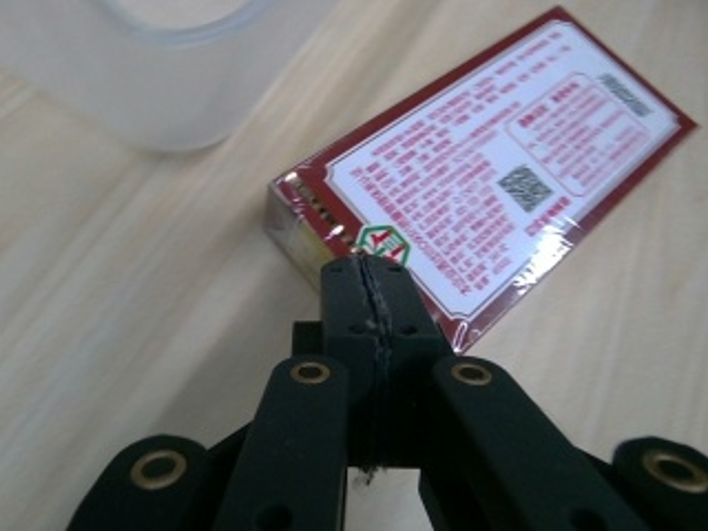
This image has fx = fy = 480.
Less than 30 cm from the camera: is that where the point at (63, 321) is?
Yes.
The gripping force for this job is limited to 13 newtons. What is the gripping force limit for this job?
The gripping force limit is 13 newtons.
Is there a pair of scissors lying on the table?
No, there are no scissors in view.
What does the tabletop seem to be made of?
It seems to be made of light-coloured wood or a wood-effect material.
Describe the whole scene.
A black gripper with its jaws closed reaches in from the bottom of the view over a pale, wood-grained surface. Just beyond its tips lies a shiny dark red and white box covered in printed text. Part of a translucent, whitish container shows at the upper left.
Which is the more distant of the flat rectangular carton at (481, 189) and the point at (611, 74)?
Looks like the point at (611, 74).
